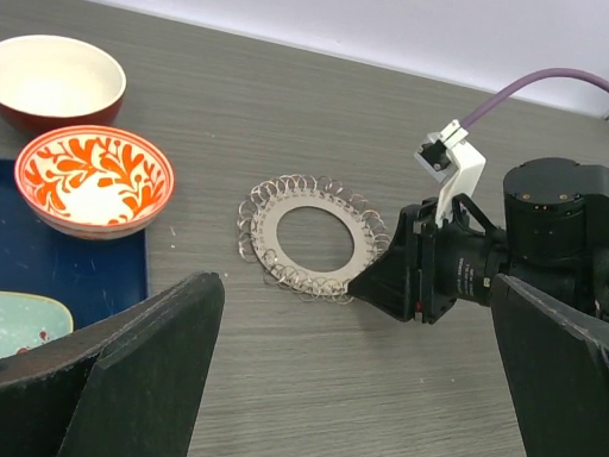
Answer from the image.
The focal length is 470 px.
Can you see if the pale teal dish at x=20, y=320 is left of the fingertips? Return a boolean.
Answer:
True
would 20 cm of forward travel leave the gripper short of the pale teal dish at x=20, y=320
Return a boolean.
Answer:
False
